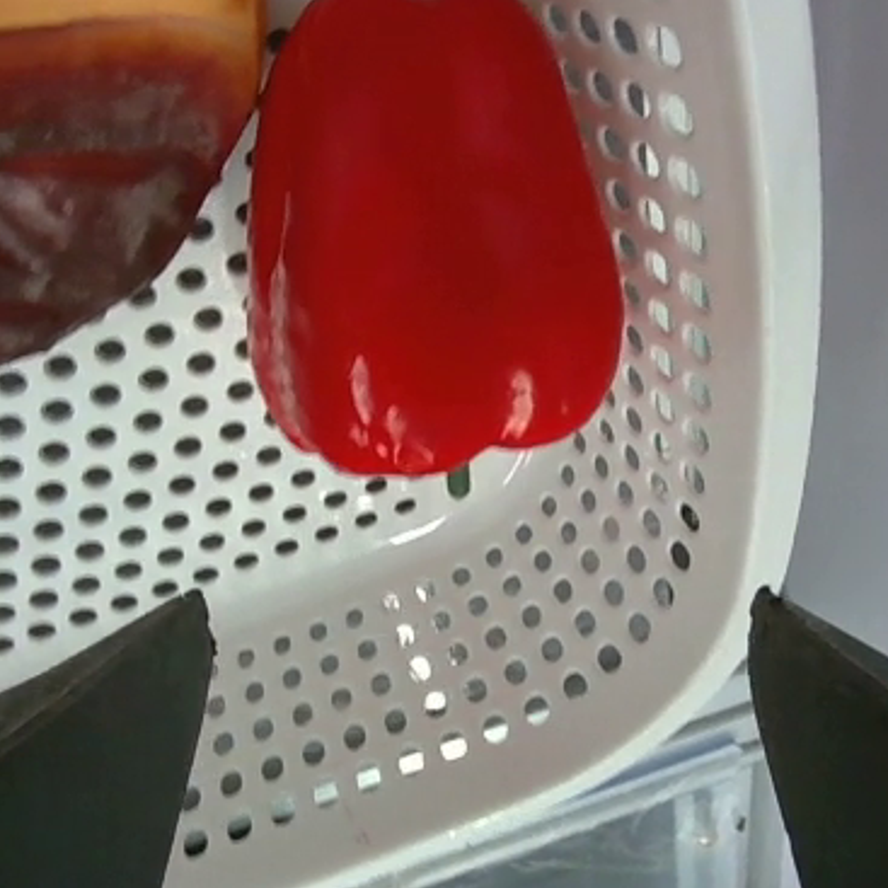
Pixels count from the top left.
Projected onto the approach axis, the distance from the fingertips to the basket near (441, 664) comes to 5.1 centimeters.
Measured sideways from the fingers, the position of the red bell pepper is 0.7 centimeters left.
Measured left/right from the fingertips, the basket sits 1.1 centimeters left.
